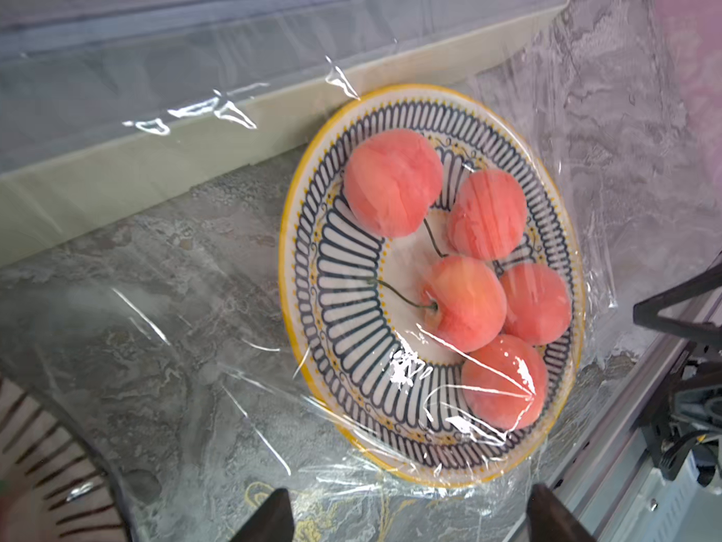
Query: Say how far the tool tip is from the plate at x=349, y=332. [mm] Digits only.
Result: 101
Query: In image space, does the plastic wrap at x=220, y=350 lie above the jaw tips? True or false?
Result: True.
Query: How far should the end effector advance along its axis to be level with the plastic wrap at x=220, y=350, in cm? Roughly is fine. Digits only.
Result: 7
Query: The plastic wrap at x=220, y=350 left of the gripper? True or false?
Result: True.
